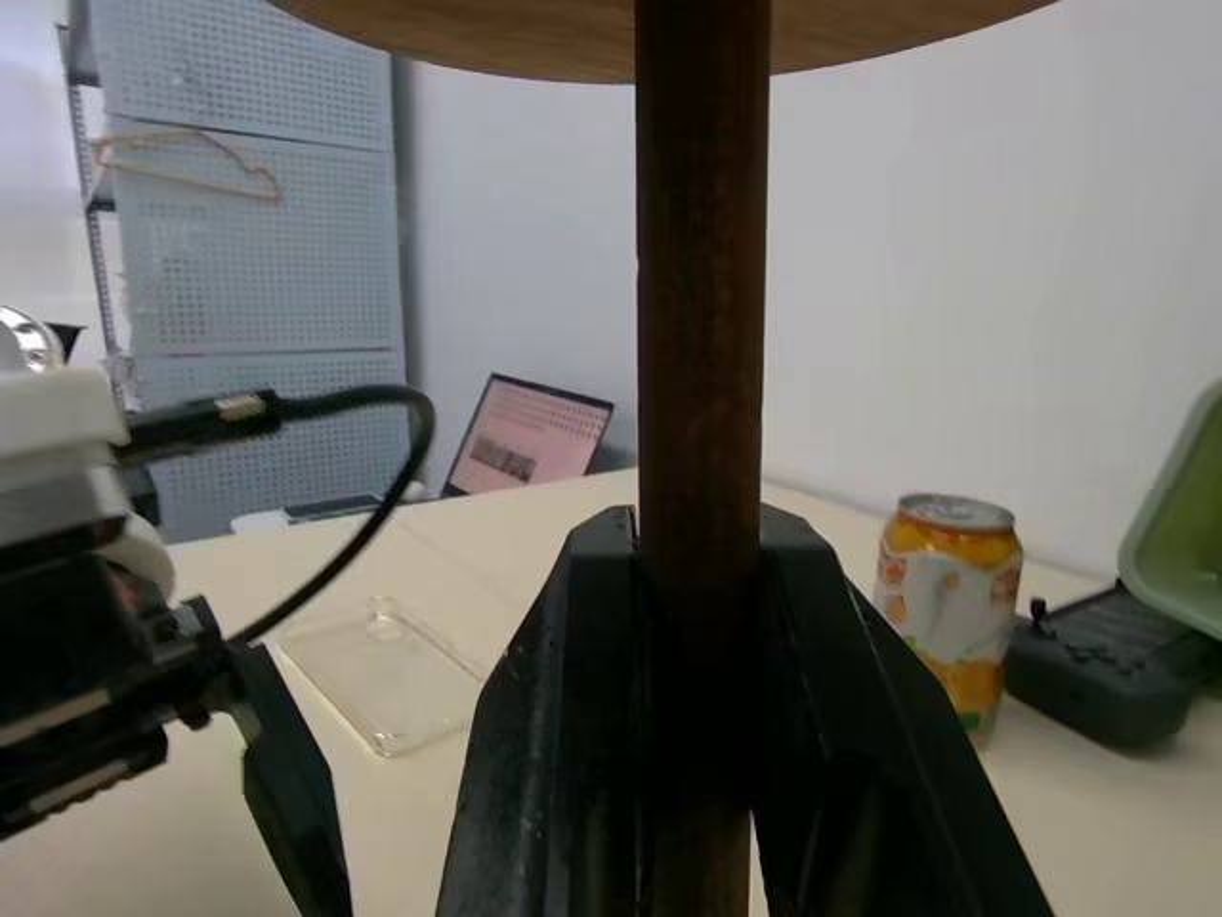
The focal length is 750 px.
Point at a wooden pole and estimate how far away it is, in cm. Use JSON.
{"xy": [701, 48], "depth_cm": 6.8}
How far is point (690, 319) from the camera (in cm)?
7.0
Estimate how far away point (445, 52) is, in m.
0.107
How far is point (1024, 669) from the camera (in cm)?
40.6
